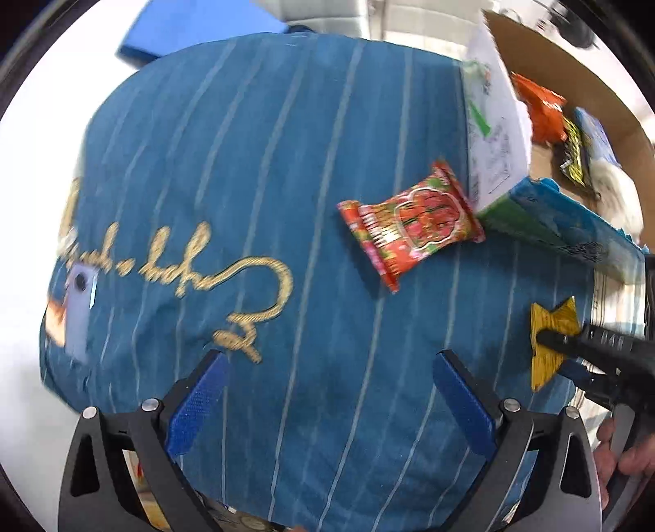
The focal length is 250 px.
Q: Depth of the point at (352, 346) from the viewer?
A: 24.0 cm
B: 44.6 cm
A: A
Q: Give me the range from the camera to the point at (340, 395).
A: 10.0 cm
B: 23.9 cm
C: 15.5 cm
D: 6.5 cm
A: B
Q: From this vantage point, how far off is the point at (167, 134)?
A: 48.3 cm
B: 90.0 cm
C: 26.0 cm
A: C
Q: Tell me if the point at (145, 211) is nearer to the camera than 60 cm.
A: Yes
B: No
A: A
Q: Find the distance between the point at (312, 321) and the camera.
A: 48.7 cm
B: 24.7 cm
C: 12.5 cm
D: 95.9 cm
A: B
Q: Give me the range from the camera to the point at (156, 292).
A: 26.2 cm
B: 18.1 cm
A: A
